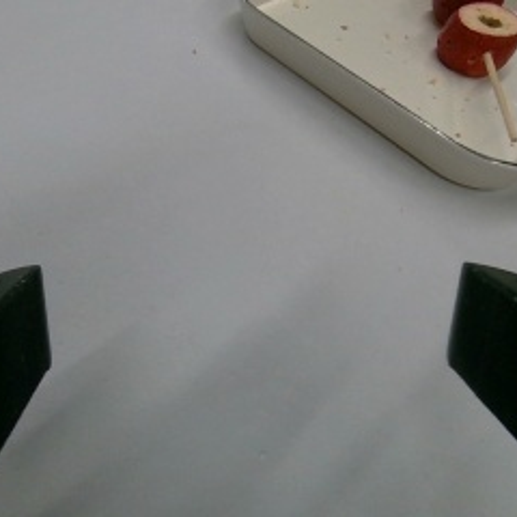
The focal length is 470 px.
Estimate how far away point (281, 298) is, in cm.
13.6
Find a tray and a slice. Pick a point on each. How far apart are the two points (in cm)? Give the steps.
Tray: at (345, 87), depth ≈ 17.5 cm
Slice: at (481, 35), depth ≈ 18.9 cm
Difference in the image plane ≈ 6.6 cm
Depth difference = 18.9 - 17.5 = 1.4 cm
Distance = sqrt(difference in the image plane^2 + depth difference^2) = sqrt(6.6^2 + 1.4^2) = 6.7 cm
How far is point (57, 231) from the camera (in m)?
0.142
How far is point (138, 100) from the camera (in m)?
0.178
